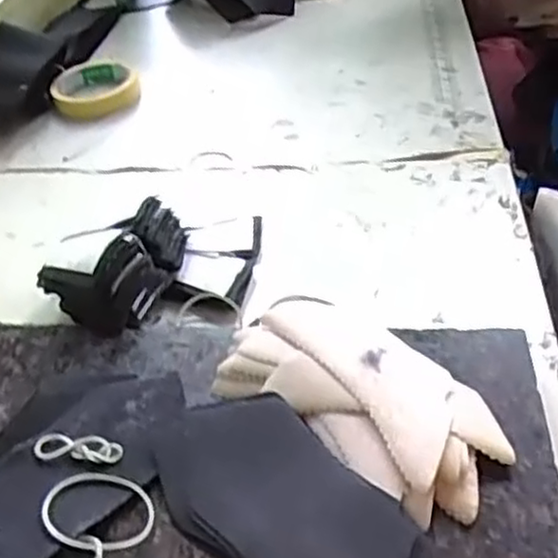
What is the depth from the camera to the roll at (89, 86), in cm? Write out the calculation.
Edge pixels: (54, 103), (138, 74)
Physical size across the view: about 9.8 cm
Size in the image = sqrt((138 - 54)^2 + (103 - 74)^2) = 89 px
Focal length: about 720 px
Distance from the camera = focal length * physical size / size in the image = 720 * 9.8 / 89 = 79.3 cm
